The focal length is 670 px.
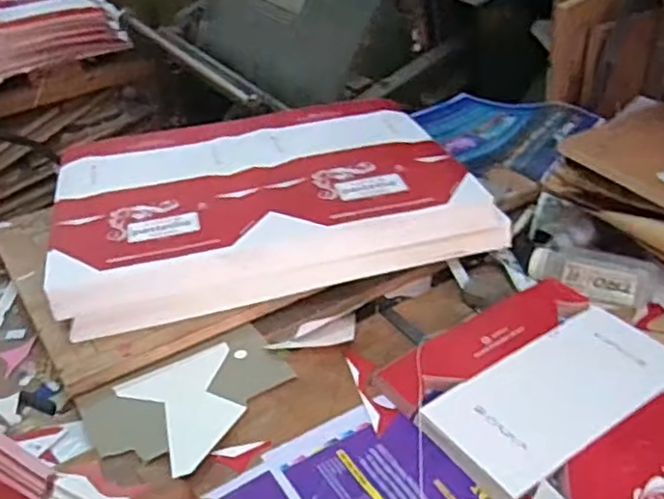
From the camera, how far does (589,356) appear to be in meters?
0.69

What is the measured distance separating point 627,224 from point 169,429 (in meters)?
0.58

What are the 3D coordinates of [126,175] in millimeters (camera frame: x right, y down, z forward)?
(-299, -107, 973)

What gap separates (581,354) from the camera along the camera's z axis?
27.42 inches

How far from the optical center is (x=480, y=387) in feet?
2.18

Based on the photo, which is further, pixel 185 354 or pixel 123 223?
pixel 123 223

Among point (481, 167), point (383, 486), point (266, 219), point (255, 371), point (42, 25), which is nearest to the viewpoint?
point (383, 486)

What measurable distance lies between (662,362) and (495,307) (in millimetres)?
179

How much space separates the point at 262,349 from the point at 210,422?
11.6 centimetres

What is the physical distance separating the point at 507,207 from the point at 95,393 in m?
0.62

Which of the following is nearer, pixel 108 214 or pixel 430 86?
pixel 108 214

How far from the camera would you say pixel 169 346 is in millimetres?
744

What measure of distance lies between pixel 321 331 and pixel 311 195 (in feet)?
0.67

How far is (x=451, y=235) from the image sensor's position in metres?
0.84

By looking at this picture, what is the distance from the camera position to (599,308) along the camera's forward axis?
0.77 meters

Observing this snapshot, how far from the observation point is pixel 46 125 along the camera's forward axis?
196.1 cm

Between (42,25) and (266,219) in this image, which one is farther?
(42,25)

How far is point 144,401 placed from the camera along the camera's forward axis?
687 mm

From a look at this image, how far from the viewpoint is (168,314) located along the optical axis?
770 millimetres

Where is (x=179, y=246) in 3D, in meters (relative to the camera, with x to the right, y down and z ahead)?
(-0.185, -0.003, 0.802)

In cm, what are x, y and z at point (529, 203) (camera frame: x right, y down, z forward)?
(28.6, -6.6, 99.1)

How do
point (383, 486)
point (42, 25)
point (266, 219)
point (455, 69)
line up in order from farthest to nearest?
point (42, 25), point (455, 69), point (266, 219), point (383, 486)

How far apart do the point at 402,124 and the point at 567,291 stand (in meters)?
0.42
